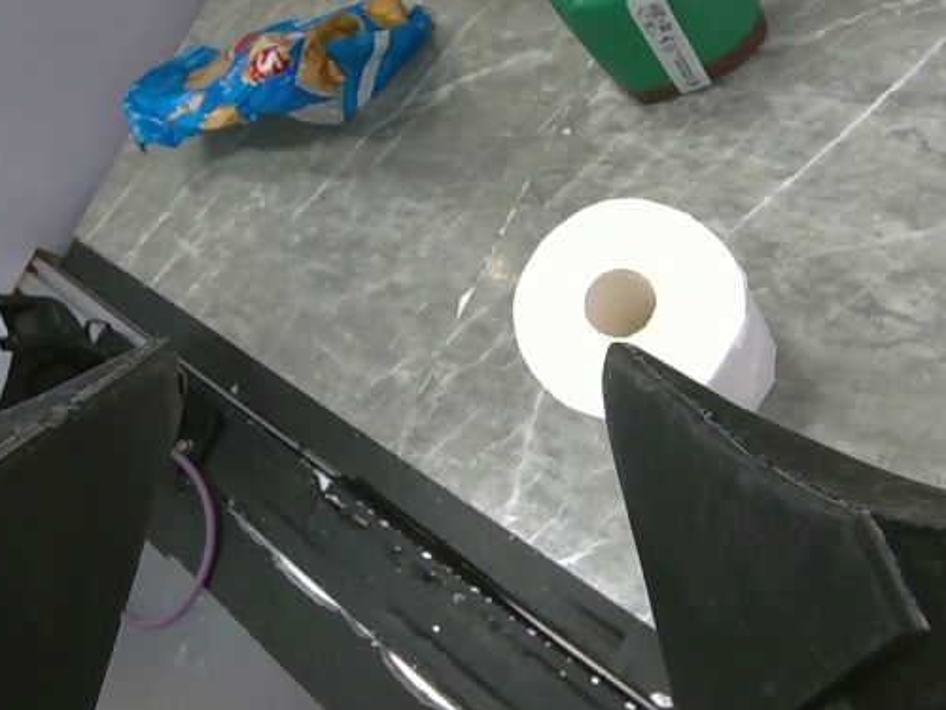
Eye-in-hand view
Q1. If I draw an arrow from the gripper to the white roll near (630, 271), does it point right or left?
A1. Right.

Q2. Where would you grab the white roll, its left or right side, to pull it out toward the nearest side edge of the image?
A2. Right.

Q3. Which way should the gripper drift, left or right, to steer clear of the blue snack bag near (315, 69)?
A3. Right.

